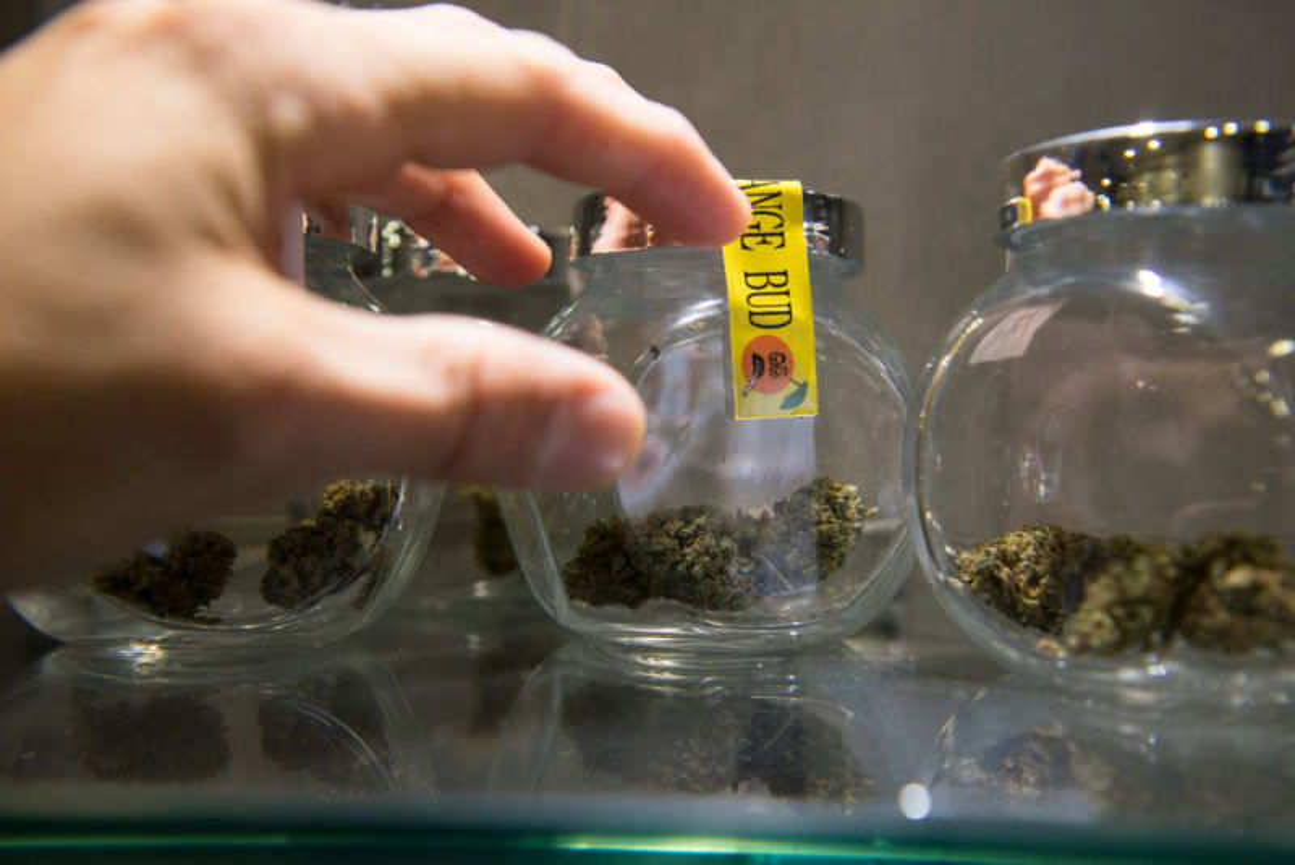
The distance from the camera to the jar lid @ [640, 235] is 0.31 m.
Taking depth into account, the round glass jar @ [717, 470] and the jar lid @ [640, 235] are 0.06 m apart.
From where the picture was taken, the round glass jar @ [717, 470] is about 0.31 m away.
From the lens, pixel [1201, 572] is about 0.26 m away.
From the viewpoint of this photo, pixel [97, 200] is 0.19 m away.
The camera depth at pixel [760, 436] is 0.31 m.
